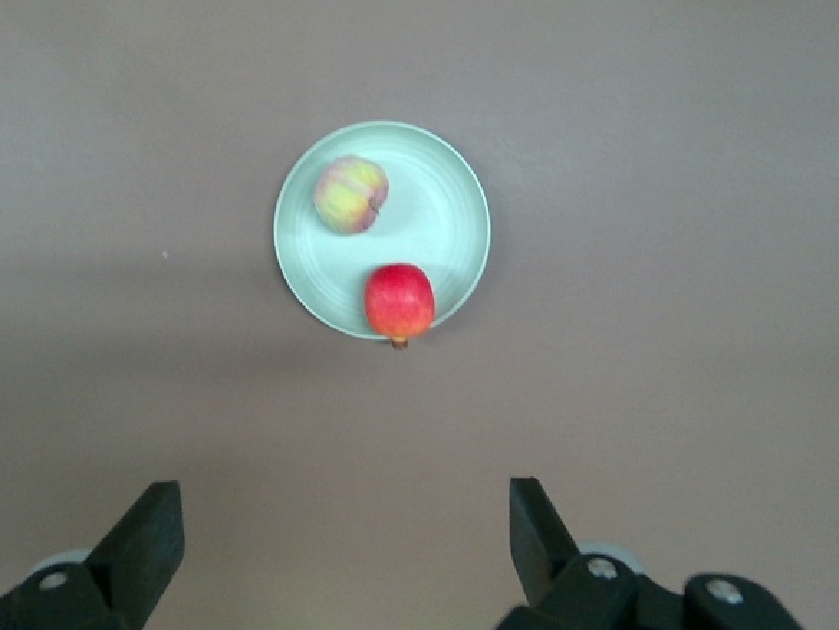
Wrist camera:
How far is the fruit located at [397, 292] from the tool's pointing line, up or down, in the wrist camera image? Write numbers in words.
one centimetre up
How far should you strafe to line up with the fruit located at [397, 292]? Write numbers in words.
three centimetres to the right
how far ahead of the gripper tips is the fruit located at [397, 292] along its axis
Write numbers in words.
thirty-eight centimetres
